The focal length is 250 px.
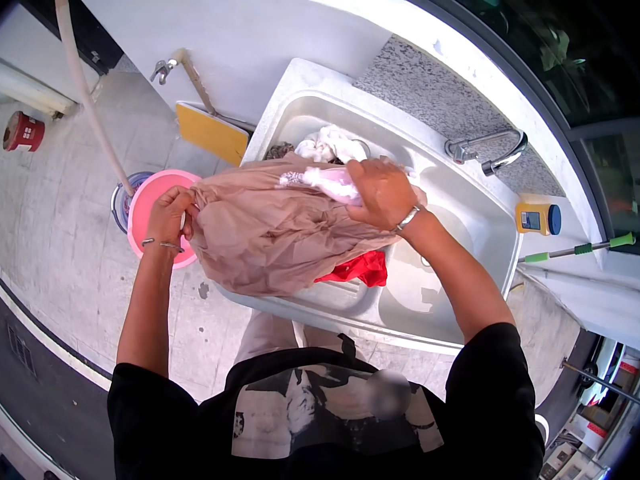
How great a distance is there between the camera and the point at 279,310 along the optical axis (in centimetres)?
48.1

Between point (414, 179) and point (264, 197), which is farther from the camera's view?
point (414, 179)

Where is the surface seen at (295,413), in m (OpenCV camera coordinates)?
(-0.022, 0.176, 0.203)

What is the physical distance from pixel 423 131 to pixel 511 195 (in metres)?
0.38

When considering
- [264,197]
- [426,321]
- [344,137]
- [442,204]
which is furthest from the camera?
[442,204]

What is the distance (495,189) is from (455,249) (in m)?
0.46

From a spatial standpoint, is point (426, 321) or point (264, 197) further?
point (426, 321)

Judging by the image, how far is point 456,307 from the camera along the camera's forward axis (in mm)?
308

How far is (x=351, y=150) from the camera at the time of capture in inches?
19.88

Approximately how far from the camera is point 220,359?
125.5 centimetres

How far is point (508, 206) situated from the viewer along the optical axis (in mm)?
602

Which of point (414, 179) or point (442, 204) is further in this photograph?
point (442, 204)

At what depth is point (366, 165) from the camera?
0.36m

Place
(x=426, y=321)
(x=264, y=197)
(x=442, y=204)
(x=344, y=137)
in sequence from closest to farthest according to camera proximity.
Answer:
(x=264, y=197), (x=344, y=137), (x=426, y=321), (x=442, y=204)

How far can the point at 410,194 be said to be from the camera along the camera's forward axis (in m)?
0.33

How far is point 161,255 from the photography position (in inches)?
11.40

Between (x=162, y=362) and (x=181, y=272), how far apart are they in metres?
1.01

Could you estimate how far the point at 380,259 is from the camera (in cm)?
55.6

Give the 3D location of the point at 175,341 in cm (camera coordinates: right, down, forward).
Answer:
(-86.3, 60.5, 119.5)

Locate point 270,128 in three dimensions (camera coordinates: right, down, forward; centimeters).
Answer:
(-9.6, -22.7, 45.3)

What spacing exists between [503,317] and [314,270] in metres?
0.36

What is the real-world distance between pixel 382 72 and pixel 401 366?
1729mm

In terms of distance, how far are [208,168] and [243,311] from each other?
2.578ft
